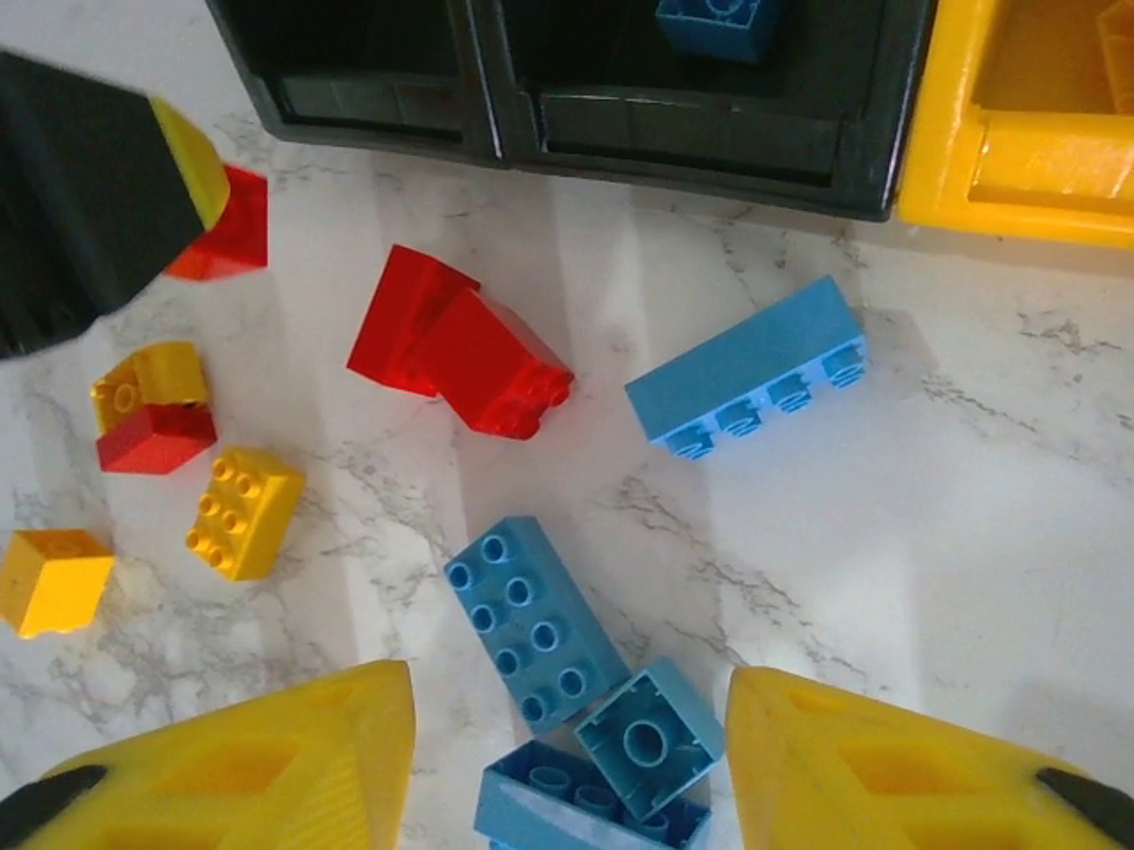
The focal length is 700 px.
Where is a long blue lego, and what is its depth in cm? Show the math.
Pixel: (734, 30)
Edges: (665, 31), (773, 31)
Size in pixels = 773 - 665 = 108 px
True size ~ 3.4 cm
Depth = focal length * true size / size in pixels = 700 * 3.4 / 108 = 22.0 cm
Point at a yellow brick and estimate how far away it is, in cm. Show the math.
Pixel: (245, 509)
Edges: (221, 572), (268, 451)
Size in pixels = sqrt((268 - 221)**2 + (572 - 451)**2) = 130 px
True size ~ 5.2 cm
Depth = focal length * true size / size in pixels = 700 * 5.2 / 130 = 28.0 cm
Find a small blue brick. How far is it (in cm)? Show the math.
Pixel: (656, 735)
Edges: (607, 777), (701, 699)
Size in pixels = sqrt((701 - 607)**2 + (777 - 699)**2) = 122 px
True size ~ 3.5 cm
Depth = focal length * true size / size in pixels = 700 * 3.5 / 122 = 20.1 cm
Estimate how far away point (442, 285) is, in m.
0.243
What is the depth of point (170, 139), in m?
0.181
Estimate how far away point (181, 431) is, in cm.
30.6
